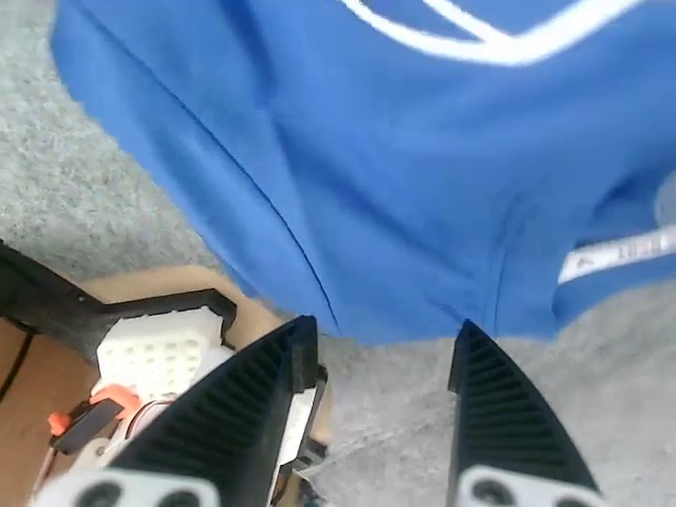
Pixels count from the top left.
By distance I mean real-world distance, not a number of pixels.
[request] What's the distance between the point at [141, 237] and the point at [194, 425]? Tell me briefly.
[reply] About 4.8 inches apart.
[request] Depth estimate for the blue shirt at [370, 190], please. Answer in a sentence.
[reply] The camera is 6.4 inches from the blue shirt at [370, 190].
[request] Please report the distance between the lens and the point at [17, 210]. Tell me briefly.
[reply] 7.5 inches or so.
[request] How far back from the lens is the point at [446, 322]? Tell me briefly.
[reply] Approximately 7.5 inches.
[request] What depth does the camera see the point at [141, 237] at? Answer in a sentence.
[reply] It's roughly 7.5 inches from the lens.
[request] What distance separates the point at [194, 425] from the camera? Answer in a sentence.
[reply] Its depth is about 3.5 inches.
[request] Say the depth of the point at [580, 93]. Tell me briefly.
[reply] 5.3 inches or so.
